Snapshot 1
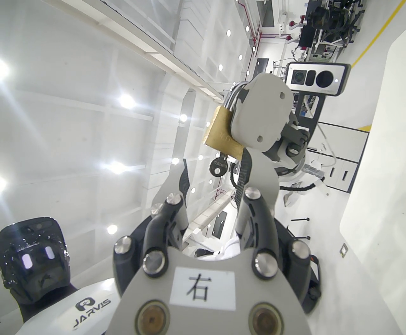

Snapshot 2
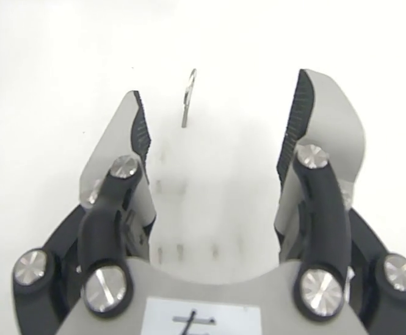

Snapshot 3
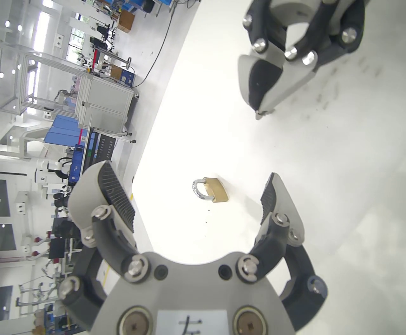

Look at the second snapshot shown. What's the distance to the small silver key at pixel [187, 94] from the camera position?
0.17 m.
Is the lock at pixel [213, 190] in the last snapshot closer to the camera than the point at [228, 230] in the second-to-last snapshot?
No.
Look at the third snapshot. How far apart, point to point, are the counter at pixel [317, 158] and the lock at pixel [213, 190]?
0.14 m.
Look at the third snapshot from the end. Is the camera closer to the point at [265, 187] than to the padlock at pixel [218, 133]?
Yes.
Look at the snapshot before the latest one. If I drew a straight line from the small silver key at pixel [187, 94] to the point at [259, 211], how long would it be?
0.08 m.
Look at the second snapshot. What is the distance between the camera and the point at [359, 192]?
0.17 m.
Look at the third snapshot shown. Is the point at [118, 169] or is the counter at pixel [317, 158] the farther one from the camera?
The point at [118, 169].
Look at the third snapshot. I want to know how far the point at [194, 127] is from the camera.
0.34 m.
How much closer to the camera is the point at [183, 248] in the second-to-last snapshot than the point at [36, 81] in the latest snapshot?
2.12 m.
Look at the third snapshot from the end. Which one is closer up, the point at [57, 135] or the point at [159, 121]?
The point at [57, 135].
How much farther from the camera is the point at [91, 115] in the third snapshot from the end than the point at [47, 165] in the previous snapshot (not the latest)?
2.57 m.
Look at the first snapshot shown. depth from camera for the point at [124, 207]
4.02 m.
